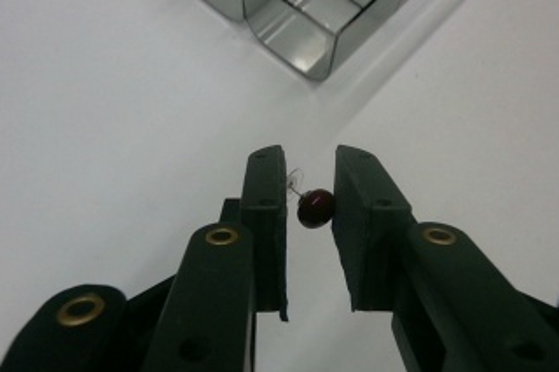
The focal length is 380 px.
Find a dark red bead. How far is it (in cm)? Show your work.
Location: (317, 199)
Opposite edges: (297, 214), (332, 203)
Apparent span = √((332 − 297)² + (214 − 203)²) = 37 px
Physical span ≈ 1.0 cm
Distance = focal length × physical span / apparent span = 380 × 1.0 / 37 = 10.3 cm
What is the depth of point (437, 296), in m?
0.063
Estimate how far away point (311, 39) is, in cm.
18.7
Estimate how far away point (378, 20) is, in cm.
21.8
